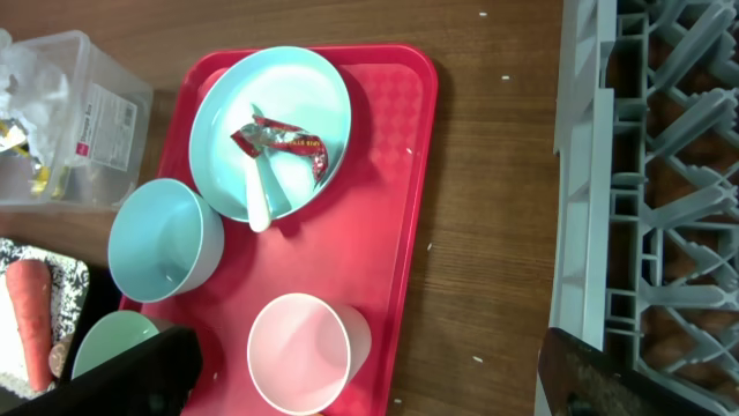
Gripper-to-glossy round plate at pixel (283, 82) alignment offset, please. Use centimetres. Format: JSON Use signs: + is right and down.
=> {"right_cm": -9.0, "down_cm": -2.6}
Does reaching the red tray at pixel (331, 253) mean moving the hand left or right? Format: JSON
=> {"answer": "left"}
